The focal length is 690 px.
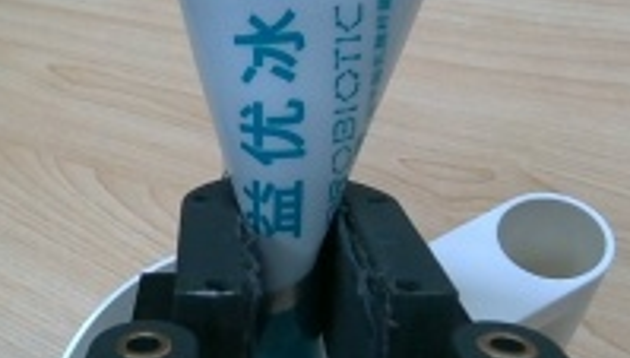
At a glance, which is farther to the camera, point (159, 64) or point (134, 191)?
point (159, 64)

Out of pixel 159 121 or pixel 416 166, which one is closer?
pixel 416 166

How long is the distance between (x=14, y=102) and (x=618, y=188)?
275mm

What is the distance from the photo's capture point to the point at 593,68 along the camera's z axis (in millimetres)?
312

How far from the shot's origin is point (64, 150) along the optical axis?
308 millimetres

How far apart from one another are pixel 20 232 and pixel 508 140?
205 millimetres

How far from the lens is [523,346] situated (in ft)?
0.24

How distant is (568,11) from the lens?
1.111 ft

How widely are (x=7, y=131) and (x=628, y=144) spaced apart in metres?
0.27

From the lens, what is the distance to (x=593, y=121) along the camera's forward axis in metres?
0.29

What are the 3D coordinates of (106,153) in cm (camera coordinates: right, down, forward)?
(-9.5, -1.2, 30.4)

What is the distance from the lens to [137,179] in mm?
292

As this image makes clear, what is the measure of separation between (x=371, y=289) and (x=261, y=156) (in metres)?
0.02

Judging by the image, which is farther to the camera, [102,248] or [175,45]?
[175,45]

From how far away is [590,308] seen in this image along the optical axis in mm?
238

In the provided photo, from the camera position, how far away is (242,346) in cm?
7.5

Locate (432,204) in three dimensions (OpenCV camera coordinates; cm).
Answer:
(4.4, 1.0, 27.2)

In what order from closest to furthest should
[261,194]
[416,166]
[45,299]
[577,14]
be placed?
1. [261,194]
2. [45,299]
3. [416,166]
4. [577,14]

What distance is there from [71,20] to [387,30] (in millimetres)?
344

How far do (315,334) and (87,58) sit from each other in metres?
0.29

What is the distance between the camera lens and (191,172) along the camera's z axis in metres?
0.29

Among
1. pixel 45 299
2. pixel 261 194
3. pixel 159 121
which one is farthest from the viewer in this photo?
pixel 159 121

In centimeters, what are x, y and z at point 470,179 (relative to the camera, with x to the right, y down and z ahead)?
(5.9, 0.0, 27.8)
